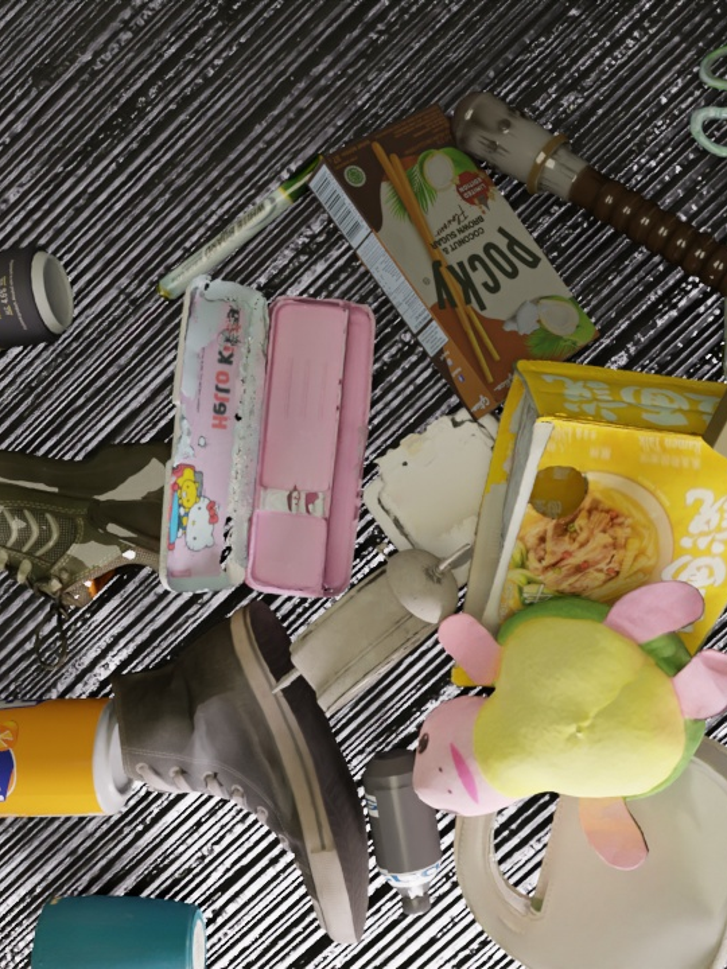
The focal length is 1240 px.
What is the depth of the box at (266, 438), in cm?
81.7
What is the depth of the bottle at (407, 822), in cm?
84.8
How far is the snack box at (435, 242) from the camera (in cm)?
79.6
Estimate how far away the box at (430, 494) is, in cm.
81.4
